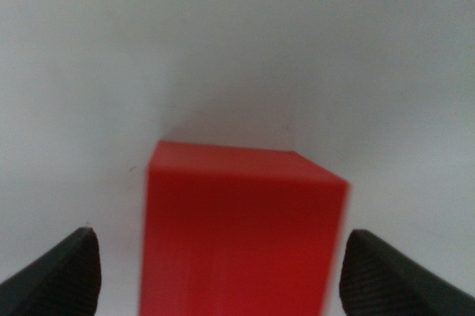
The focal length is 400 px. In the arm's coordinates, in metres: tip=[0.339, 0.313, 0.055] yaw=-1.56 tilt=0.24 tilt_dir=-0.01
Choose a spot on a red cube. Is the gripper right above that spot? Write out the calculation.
Red cube: pixel (244, 203)
Going straight down, the gripper lands at: (219, 261)
Offset right in the picture ≈ 0.007 m
Offset up in the picture ≈ 0.018 m
Picture right, in the arm's axes = (cos(yaw), sin(yaw)) = (cos(-1.56), sin(-1.56)) = (0.011, -1.000)
Picture up, in the arm's axes = (-sin(yaw), cos(yaw)) = (1.000, 0.011)
Move = offset right × picture right + offset up × picture up = 0.007 × (0.011, -1.000) + 0.018 × (1.000, 0.011) = (0.018, -0.007) m
New position = tip + move = (0.339, 0.313) + (0.018, -0.007) = (0.357, 0.306) m
Length of the move = √(0.018² + (-0.007)²) = 0.019 m
Lined up (within 0.02 m)? 0.019 < 0.02, so yes
